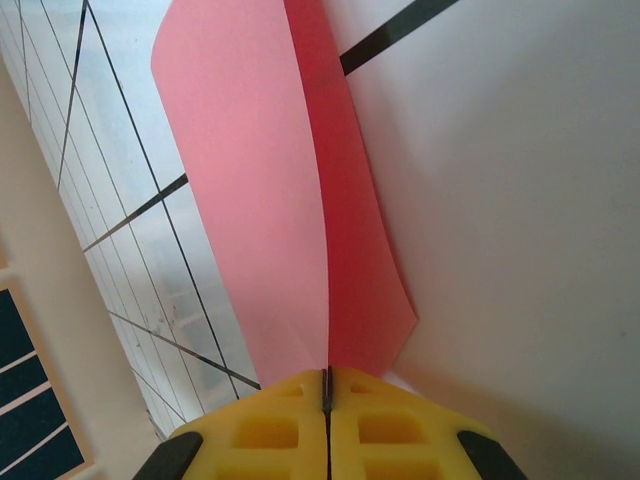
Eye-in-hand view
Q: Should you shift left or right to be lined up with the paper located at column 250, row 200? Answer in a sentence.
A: Aligning the TCP with the paper located at column 250, row 200 requires a shift to the left.
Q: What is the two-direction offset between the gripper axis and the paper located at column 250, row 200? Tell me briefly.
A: Go 2.3 cm left and 3.1 cm up.
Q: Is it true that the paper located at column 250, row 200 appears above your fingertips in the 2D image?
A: Yes.
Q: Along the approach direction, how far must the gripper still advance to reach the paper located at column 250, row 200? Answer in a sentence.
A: Along where the gripper points, the separation between its tips and the paper located at column 250, row 200 is 4.5 cm.
